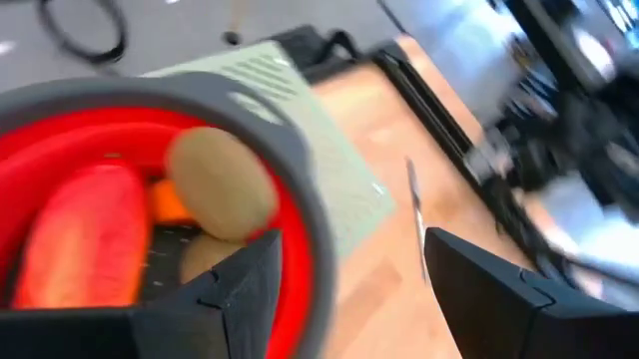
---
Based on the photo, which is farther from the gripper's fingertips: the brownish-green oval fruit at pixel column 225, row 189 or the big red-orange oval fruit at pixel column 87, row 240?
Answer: the big red-orange oval fruit
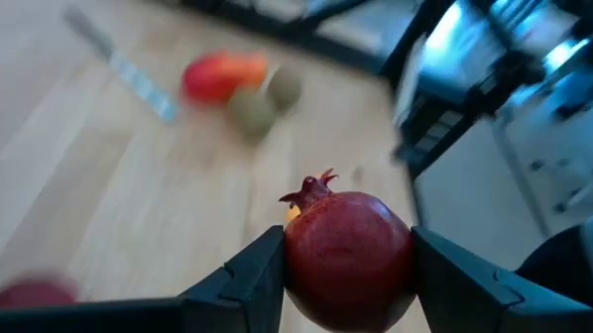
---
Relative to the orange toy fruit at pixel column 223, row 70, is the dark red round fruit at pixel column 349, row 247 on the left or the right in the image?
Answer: right
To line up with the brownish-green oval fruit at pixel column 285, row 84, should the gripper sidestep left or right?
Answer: left
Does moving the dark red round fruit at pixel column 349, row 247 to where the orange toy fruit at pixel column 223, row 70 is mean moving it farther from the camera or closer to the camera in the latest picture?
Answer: farther
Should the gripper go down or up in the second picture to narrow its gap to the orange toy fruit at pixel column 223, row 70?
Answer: up
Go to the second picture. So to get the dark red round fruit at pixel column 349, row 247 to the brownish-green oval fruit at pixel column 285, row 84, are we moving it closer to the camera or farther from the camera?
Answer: farther
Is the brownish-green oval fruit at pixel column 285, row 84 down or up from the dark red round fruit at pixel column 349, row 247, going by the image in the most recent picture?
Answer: up
